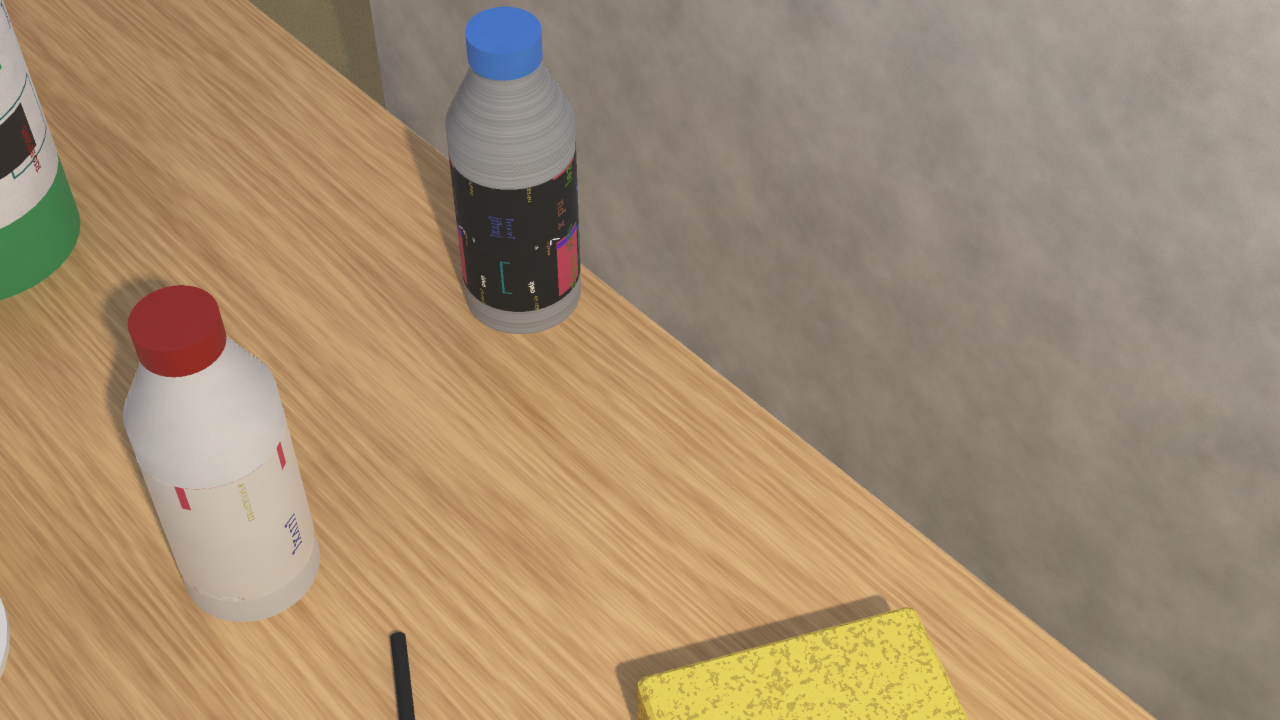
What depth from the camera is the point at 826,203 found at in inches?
42.82

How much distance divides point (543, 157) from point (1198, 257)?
394mm

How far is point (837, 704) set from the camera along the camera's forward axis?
572 millimetres

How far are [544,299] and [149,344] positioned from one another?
0.222m

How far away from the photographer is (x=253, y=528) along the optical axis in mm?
595

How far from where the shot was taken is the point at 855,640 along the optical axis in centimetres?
58.9

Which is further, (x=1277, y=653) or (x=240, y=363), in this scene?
(x=1277, y=653)

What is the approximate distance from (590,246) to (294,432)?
2.272 feet

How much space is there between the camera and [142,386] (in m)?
0.554

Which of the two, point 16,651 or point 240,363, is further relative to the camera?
point 16,651

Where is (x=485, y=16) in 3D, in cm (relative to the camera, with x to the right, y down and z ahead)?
(-6.1, -13.6, 64.5)

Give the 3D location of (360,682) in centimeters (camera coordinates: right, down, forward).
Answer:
(-10.6, 12.3, 61.9)

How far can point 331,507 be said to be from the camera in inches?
26.46

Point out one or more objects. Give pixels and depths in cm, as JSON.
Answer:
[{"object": "bottle", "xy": [514, 178], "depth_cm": 66.3}]

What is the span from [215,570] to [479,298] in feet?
0.594

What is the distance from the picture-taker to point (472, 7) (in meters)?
1.306

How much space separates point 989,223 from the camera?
0.975 m

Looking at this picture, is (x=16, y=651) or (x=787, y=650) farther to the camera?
(x=16, y=651)
